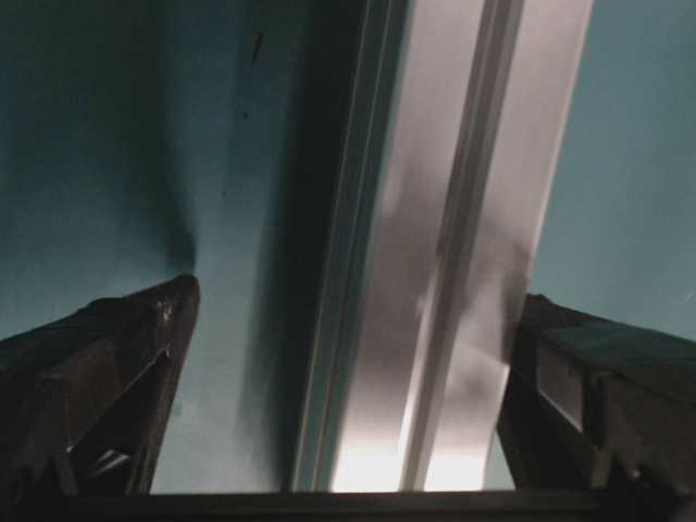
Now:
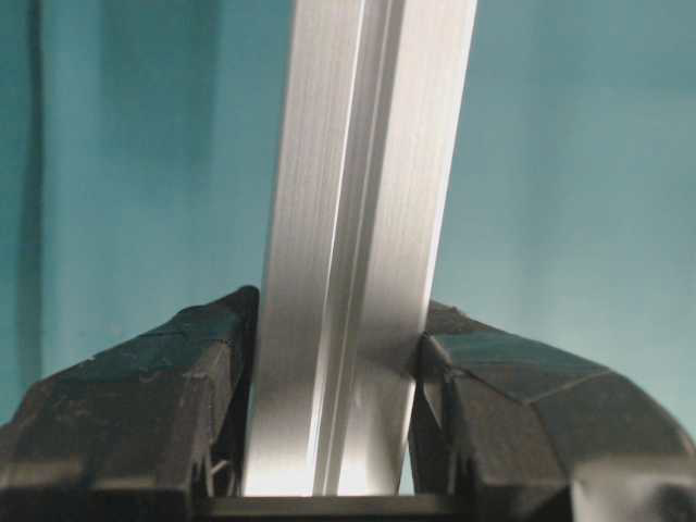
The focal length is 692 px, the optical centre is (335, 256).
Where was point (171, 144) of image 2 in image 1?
out of view
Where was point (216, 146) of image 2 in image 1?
out of view
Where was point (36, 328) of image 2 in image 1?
out of view
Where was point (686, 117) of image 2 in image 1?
out of view
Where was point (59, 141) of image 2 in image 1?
out of view
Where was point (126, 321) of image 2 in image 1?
out of view
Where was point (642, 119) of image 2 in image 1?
out of view
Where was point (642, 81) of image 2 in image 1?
out of view
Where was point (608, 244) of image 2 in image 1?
out of view
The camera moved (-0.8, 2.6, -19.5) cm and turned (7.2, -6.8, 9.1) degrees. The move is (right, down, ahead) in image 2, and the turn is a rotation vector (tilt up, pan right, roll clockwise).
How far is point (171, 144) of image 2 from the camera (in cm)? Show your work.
In image 1: out of view, so can't triangulate
Depth by eye ≈ 36.7 cm
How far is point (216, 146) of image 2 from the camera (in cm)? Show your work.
In image 1: out of view, so can't triangulate
Depth by eye ≈ 36.6 cm
